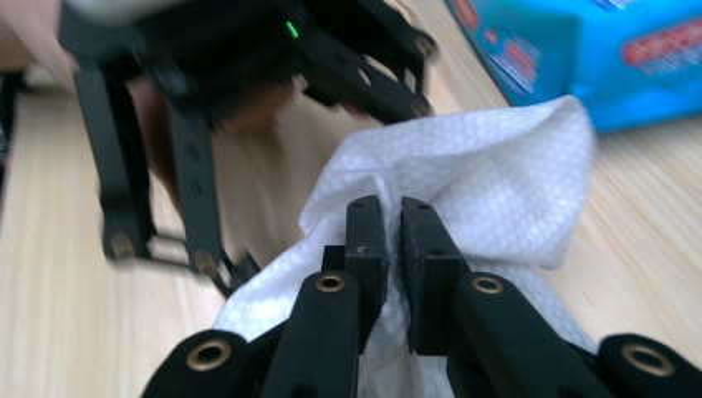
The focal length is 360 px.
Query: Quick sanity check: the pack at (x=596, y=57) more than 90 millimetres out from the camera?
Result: Yes
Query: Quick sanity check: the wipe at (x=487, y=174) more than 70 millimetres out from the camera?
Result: Yes
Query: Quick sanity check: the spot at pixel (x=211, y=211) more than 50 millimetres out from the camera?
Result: Yes
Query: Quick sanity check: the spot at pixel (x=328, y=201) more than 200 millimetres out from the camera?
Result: No
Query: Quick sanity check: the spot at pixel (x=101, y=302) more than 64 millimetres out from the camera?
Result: Yes
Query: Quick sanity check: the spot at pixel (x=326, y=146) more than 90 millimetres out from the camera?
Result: Yes
